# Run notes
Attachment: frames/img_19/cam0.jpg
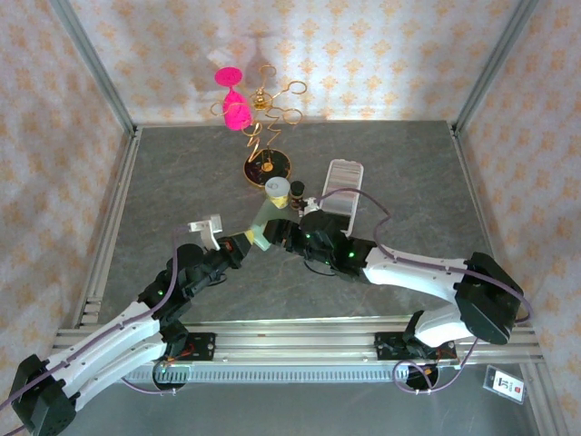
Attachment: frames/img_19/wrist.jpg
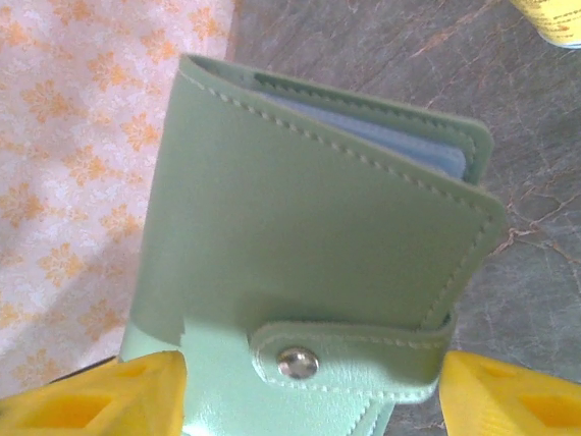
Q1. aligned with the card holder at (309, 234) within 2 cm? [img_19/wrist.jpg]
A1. no

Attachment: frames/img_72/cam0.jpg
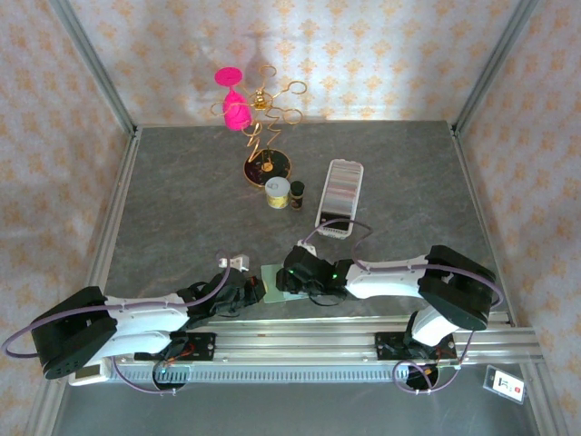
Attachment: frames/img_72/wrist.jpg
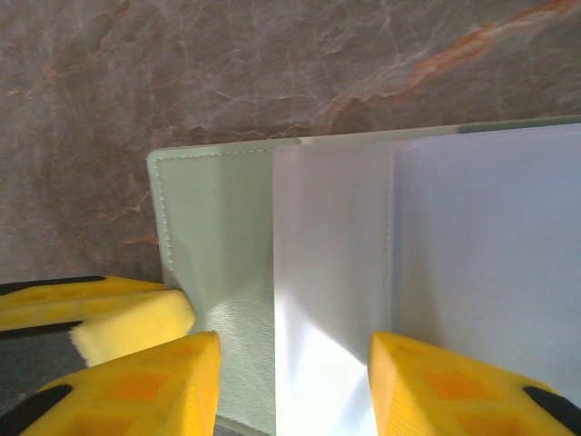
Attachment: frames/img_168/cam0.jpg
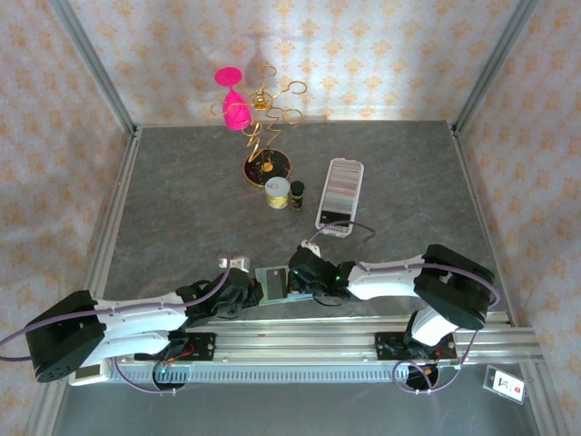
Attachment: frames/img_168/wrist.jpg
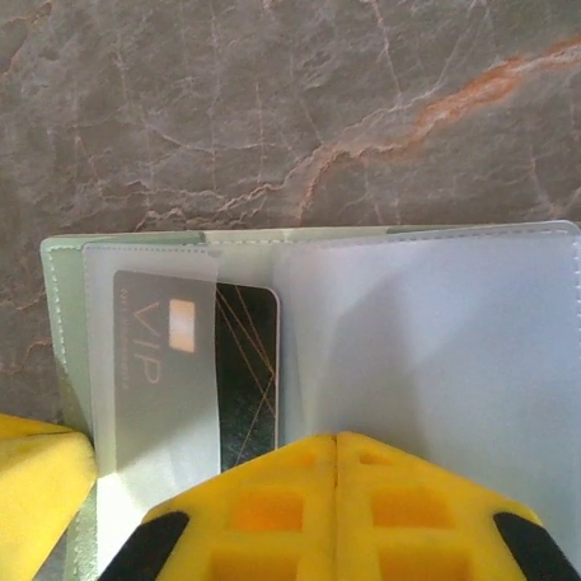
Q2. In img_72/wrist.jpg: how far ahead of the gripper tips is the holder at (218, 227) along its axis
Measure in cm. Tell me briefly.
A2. Roughly 4.2 cm.

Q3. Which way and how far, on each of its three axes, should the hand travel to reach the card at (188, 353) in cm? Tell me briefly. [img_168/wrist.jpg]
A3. The fingertips need to go 3.5 cm to the left, 0.6 cm up and 2.5 cm forward.

